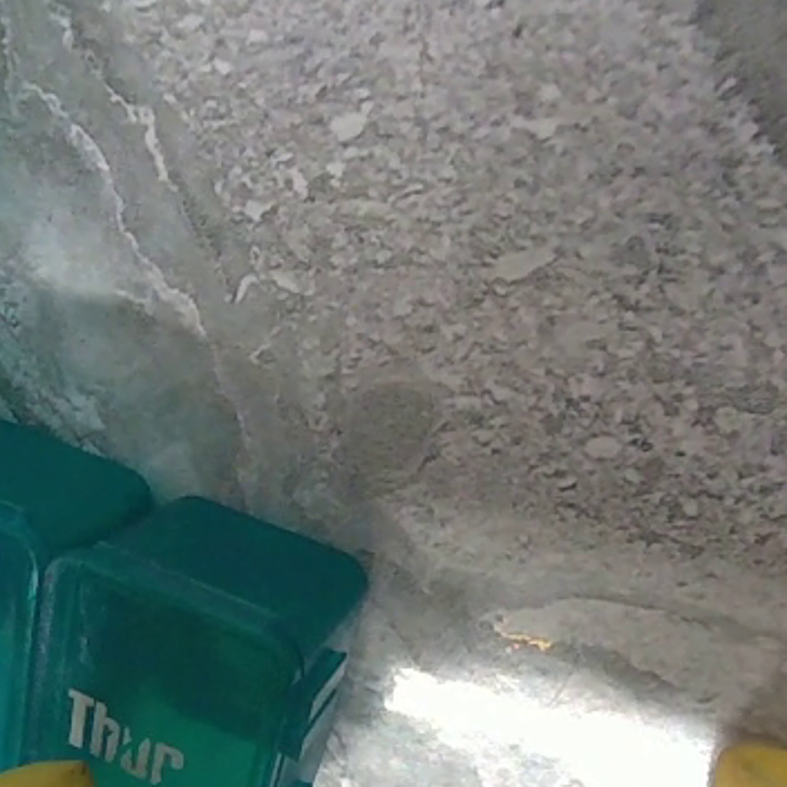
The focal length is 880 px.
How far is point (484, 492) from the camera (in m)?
0.10
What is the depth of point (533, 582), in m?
0.10
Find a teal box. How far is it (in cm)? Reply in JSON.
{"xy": [186, 678], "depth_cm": 8.5}
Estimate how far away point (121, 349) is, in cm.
10.5
